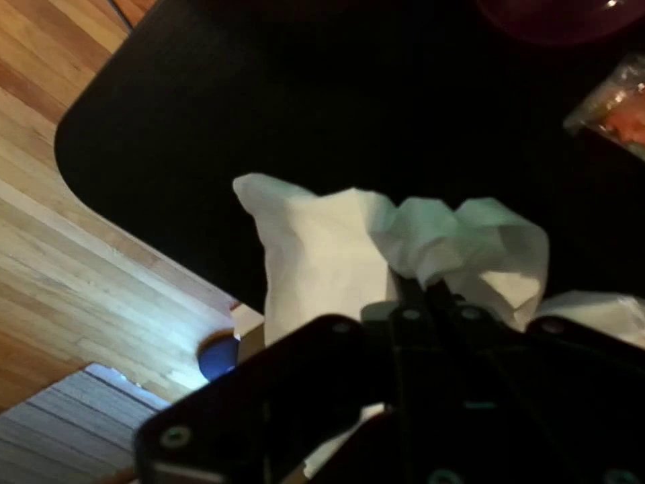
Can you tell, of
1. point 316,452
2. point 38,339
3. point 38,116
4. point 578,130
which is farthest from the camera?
point 38,339

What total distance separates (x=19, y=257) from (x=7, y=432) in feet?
3.67

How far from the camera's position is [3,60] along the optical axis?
112.3 centimetres

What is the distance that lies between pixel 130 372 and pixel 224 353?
1.425ft

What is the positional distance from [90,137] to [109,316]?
141.3cm

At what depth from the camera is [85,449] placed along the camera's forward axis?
2289 mm

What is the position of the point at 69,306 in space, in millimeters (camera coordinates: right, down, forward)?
(-854, 219, 1661)

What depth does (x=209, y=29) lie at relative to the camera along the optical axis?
1.275 ft

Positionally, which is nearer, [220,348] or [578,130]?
[578,130]

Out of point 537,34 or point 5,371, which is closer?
point 537,34

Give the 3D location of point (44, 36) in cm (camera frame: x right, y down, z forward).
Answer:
(-61.6, -45.6, 109.5)

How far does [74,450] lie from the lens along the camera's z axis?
89.95 inches

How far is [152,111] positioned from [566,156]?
38.8 cm

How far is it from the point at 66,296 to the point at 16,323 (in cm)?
25.1

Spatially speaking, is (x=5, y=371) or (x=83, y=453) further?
(x=83, y=453)

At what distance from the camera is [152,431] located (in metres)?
0.09

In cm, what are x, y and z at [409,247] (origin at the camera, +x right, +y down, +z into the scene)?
(2.8, 0.2, 16.1)

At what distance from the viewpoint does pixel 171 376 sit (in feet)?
6.38

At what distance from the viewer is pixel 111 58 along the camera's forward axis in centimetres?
40.1

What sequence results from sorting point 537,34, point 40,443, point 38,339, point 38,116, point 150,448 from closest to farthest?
1. point 150,448
2. point 537,34
3. point 38,116
4. point 38,339
5. point 40,443

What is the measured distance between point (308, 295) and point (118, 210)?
37.7cm

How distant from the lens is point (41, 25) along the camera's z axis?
108.0 cm

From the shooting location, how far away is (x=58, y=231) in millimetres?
1450
